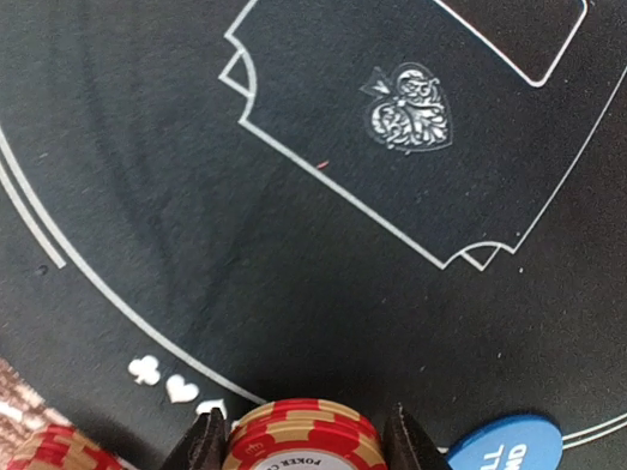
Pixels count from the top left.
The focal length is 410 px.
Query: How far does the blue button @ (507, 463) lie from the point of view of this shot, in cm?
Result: 11.0 cm
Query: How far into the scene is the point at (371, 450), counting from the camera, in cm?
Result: 8.1 cm
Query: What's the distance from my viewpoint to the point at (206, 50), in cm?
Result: 8.3 cm
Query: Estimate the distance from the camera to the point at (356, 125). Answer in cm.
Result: 8.8 cm
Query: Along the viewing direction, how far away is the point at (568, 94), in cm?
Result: 8.7 cm
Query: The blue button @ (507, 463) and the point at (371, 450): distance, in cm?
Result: 6.4 cm
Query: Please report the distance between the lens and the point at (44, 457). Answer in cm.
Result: 9.5 cm
